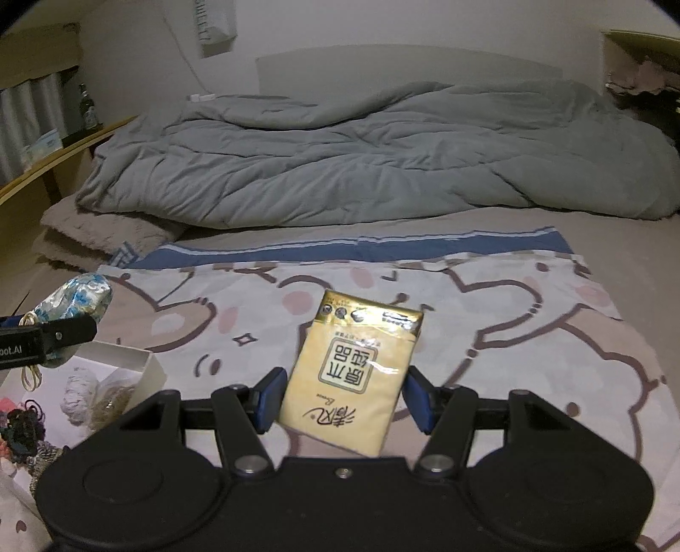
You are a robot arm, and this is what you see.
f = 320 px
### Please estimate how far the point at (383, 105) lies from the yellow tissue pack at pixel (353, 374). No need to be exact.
Roughly 946 millimetres.

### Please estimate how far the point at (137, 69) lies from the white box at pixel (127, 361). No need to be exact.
Roughly 1229 millimetres.

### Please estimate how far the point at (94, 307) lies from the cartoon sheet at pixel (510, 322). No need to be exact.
Roughly 453 millimetres.

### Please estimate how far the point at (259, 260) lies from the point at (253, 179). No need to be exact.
Roughly 241 millimetres.

